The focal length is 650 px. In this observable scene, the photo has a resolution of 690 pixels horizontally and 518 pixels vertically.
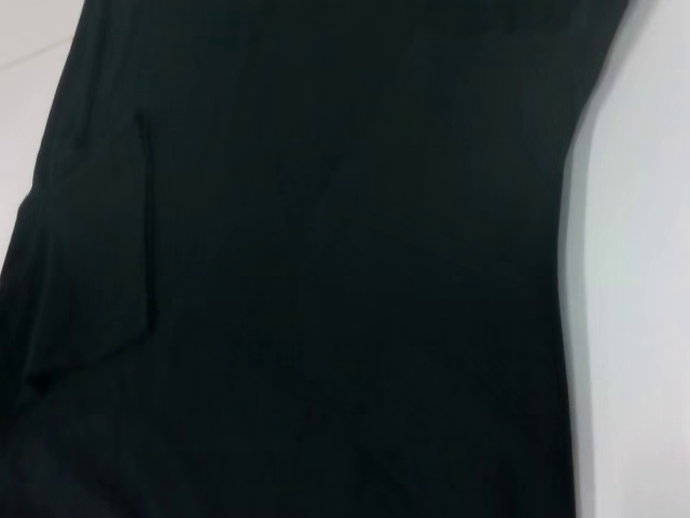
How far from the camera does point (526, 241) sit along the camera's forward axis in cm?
25.8

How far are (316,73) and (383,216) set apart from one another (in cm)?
11.0

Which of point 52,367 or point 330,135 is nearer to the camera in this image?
point 330,135

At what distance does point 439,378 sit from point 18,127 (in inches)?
19.49

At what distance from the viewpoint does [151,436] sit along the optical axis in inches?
13.77

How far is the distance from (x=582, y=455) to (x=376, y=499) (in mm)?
82

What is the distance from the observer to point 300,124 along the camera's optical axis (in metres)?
0.35

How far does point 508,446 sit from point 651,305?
0.07 meters

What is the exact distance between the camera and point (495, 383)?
0.25 m

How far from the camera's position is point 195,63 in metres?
0.45

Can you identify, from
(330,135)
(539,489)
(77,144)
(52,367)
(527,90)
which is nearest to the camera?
(539,489)

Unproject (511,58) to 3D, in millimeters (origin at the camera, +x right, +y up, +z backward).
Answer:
(70, 89, -289)

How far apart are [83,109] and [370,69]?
0.28 metres

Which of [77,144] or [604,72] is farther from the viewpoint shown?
[77,144]

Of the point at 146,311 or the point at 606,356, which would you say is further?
the point at 146,311

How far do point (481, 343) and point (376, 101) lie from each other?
138 mm

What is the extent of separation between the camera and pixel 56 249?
461 millimetres

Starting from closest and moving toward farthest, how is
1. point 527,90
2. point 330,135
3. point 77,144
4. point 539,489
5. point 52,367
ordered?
1. point 539,489
2. point 527,90
3. point 330,135
4. point 52,367
5. point 77,144

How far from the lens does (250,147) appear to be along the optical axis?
37.4 centimetres

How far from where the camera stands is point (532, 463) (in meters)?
0.23

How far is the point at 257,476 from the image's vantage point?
29.9cm

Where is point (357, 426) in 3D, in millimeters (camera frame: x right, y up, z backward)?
(2, -69, -275)

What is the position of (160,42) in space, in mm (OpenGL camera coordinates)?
(-141, 161, -484)
